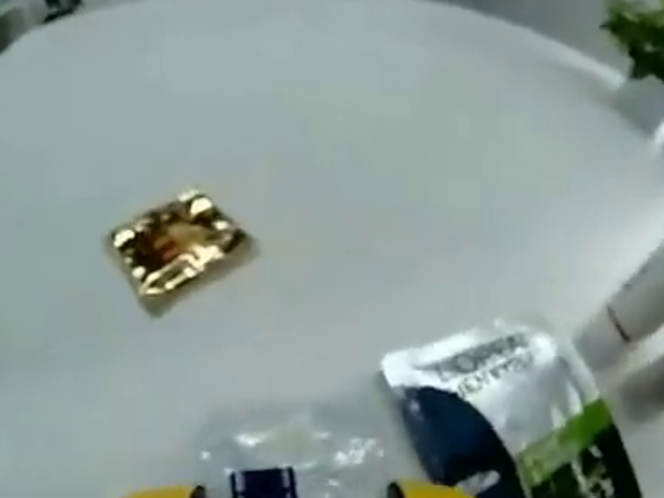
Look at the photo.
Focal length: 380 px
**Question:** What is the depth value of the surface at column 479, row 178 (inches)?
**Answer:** 10.7 in

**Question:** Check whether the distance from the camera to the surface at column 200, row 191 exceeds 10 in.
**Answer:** No

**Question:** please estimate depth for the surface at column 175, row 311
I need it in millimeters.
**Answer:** 162 mm

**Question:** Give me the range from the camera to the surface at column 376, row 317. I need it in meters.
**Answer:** 0.176 m

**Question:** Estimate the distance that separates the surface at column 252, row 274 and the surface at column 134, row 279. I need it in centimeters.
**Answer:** 6.0 cm

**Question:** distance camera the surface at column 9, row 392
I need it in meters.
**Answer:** 0.119 m

